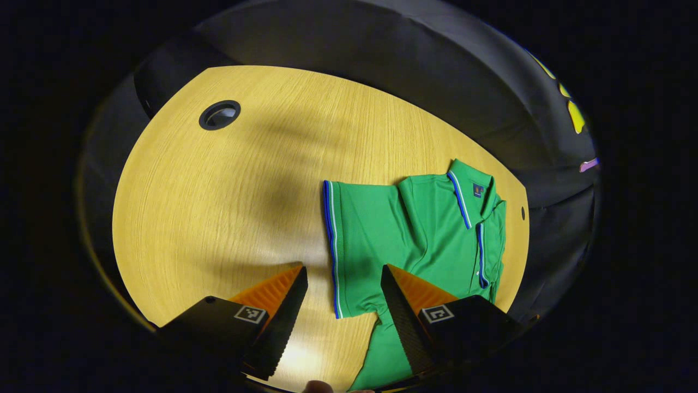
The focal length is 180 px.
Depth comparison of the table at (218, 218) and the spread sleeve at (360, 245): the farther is the spread sleeve.
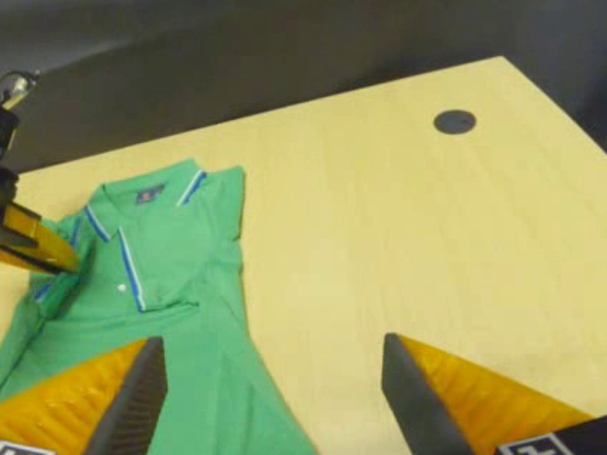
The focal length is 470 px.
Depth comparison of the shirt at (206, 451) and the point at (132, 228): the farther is the point at (132, 228).
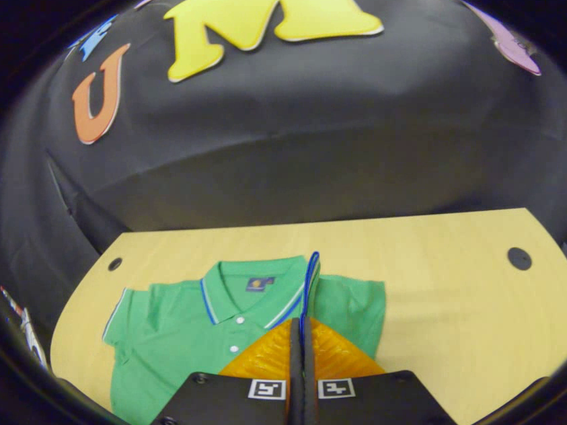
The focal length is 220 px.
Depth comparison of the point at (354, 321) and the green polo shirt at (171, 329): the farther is the green polo shirt at (171, 329).
